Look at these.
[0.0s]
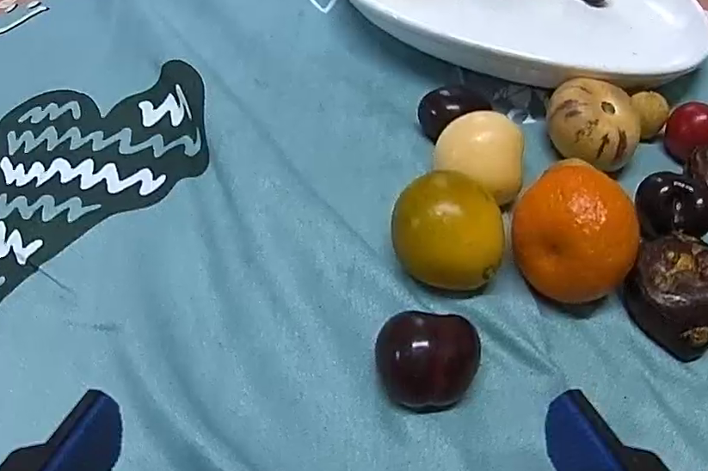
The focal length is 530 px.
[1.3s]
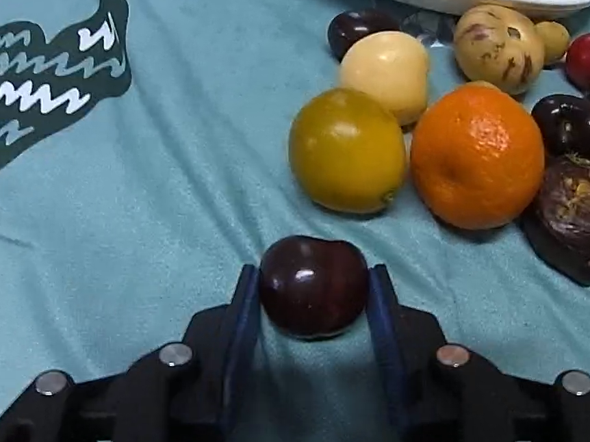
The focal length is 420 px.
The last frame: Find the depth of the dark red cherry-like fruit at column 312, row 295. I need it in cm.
The dark red cherry-like fruit at column 312, row 295 is at a depth of 10.8 centimeters.

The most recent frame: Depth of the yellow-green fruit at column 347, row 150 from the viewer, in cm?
Looking through the camera, the yellow-green fruit at column 347, row 150 is about 12.4 centimeters away.

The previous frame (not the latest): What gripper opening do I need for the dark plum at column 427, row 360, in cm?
The real width of the dark plum at column 427, row 360 is roughly 3.1 centimeters.

